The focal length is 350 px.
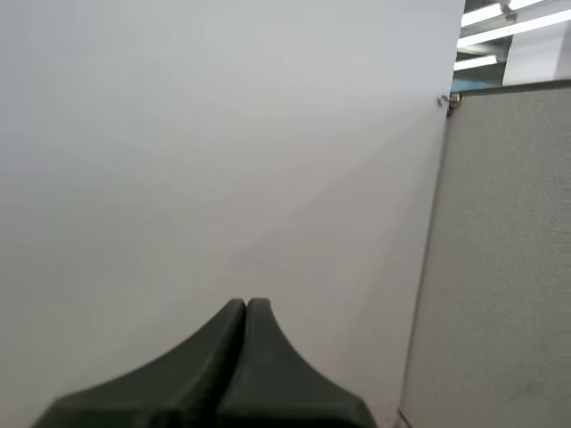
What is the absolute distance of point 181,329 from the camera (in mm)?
496

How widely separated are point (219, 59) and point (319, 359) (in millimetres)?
477

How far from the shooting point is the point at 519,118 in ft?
1.268

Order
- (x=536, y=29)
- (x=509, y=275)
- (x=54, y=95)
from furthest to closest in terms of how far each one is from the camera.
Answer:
(x=536, y=29) > (x=509, y=275) > (x=54, y=95)

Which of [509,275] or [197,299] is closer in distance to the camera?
[509,275]

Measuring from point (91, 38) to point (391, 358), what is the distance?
637 mm

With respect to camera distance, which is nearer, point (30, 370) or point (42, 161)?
point (42, 161)

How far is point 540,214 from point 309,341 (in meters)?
0.367

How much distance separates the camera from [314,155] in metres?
0.453

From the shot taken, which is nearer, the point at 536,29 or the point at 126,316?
the point at 126,316

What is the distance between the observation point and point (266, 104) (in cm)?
42.4

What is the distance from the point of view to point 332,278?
0.520 meters

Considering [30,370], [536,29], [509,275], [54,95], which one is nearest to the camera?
[54,95]

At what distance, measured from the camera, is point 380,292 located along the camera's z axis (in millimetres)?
542

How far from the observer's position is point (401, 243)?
1.703 ft

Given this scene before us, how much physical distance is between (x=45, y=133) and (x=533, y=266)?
0.566 meters

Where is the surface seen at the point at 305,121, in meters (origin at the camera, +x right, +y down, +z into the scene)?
(0.023, -0.122, 0.438)

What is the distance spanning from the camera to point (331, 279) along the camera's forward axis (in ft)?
1.708

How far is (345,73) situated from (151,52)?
231 mm

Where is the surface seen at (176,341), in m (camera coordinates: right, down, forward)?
(-0.161, 0.180, 0.498)

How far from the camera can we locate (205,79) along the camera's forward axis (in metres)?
0.409

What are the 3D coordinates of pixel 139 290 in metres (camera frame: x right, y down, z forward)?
(-0.199, 0.098, 0.462)
